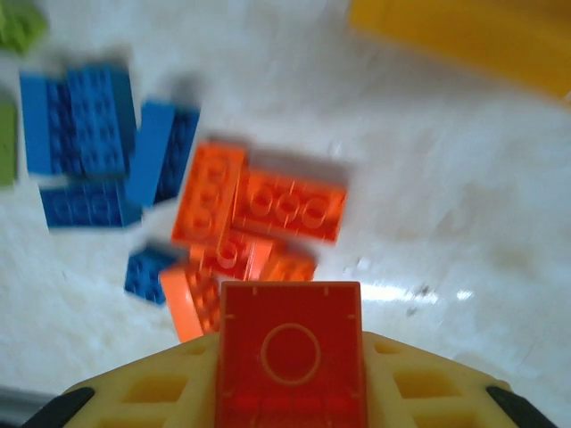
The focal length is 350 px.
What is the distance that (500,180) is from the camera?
194mm

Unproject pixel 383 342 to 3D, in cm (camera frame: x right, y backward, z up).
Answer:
(2.3, -8.3, -3.0)

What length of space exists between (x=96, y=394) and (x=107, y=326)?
0.849ft

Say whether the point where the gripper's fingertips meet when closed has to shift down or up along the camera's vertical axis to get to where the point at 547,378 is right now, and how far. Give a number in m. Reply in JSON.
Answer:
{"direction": "down", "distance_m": 0.064}

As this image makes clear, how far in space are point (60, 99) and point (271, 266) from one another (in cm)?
16.9

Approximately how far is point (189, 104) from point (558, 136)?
212 millimetres

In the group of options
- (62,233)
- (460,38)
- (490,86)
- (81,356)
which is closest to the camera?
(460,38)

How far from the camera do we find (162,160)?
0.670 ft

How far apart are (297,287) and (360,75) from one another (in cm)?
15.6

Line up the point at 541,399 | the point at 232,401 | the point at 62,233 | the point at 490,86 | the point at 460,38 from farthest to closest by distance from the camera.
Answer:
the point at 62,233, the point at 541,399, the point at 490,86, the point at 460,38, the point at 232,401

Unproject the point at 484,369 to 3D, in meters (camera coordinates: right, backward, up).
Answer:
(0.127, -0.222, -0.097)

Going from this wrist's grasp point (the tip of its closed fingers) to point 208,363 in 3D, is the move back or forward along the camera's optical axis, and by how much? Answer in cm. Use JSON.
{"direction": "back", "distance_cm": 2.0}

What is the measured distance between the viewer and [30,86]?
0.213m

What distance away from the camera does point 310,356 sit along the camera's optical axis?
7.8 centimetres

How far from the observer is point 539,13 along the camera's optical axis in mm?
141

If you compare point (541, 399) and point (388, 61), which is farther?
point (541, 399)

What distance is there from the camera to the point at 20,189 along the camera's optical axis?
274 mm

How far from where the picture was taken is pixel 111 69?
0.214 m

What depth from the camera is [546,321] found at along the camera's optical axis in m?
0.206

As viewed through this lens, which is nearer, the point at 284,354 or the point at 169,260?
the point at 284,354

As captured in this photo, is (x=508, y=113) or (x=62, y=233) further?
(x=62, y=233)

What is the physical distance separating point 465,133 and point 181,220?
171mm

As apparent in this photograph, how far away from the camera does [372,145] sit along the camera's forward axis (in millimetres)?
205

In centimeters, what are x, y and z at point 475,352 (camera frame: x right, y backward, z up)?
(12.1, -22.1, -8.6)

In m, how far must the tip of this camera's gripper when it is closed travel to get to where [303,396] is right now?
0.018

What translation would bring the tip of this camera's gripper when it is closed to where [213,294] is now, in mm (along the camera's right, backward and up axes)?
(-49, -145, -17)

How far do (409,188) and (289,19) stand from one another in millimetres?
120
